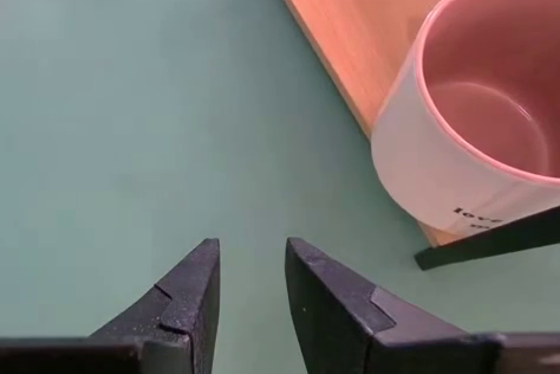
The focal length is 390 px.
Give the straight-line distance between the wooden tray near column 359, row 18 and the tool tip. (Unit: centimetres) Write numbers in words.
Twenty-three centimetres

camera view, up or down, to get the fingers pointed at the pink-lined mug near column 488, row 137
Up

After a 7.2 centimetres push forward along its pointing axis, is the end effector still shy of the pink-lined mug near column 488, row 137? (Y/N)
Y

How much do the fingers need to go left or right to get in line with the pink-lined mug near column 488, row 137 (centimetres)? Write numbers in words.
Right by fourteen centimetres

